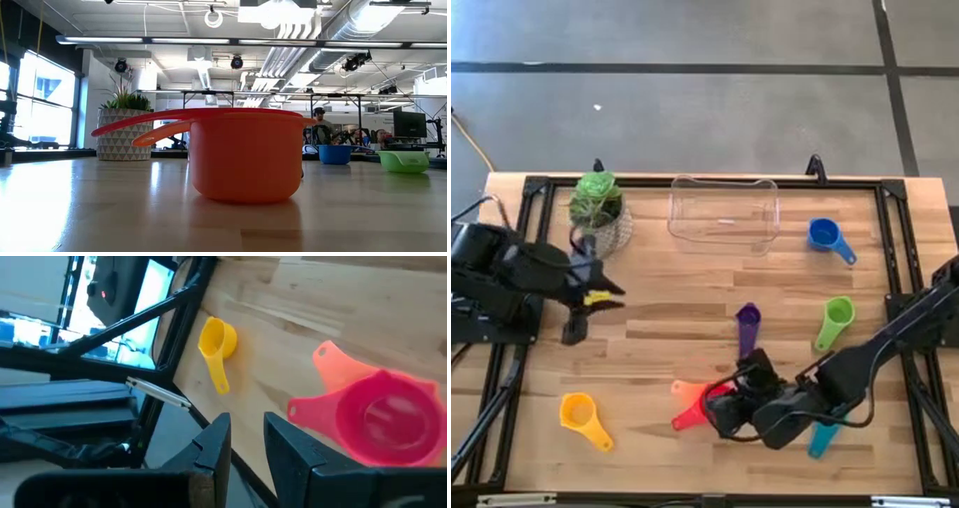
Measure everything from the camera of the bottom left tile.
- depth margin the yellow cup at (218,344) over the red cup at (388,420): 21.3 cm
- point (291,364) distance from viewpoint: 33.0 cm
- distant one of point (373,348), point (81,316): point (81,316)
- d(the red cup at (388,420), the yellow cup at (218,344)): 29.5 cm
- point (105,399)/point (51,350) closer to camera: point (51,350)
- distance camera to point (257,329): 38.7 cm
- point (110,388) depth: 310.6 cm
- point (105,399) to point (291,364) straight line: 308.7 cm
